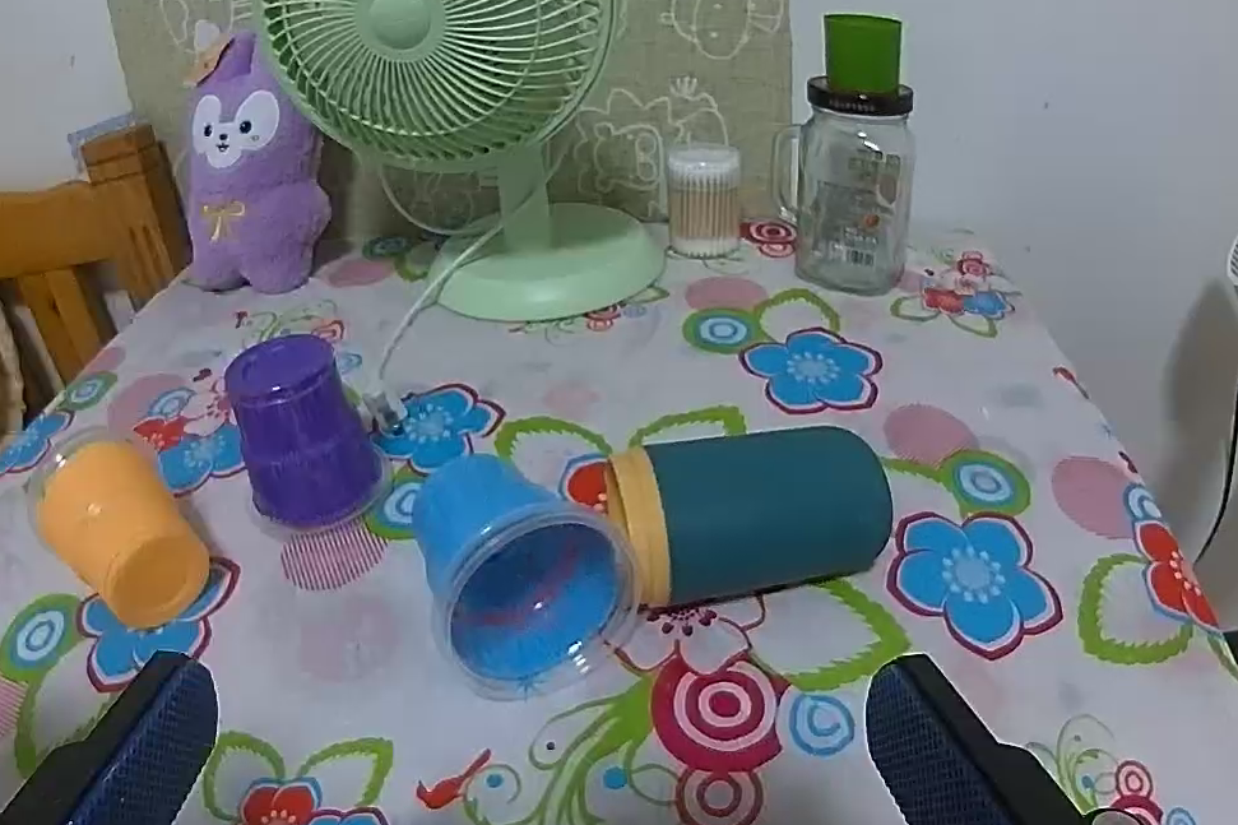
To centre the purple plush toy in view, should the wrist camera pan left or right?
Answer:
Left.
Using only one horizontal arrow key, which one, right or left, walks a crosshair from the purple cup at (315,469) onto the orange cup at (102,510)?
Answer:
Left.
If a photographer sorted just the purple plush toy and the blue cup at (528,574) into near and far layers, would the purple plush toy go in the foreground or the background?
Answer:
The background.
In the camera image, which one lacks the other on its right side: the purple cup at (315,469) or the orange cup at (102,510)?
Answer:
The purple cup.
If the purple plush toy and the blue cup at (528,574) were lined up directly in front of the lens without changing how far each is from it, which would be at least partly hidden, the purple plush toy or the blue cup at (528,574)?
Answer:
The purple plush toy.
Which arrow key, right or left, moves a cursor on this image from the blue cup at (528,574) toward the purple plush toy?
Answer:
Left.
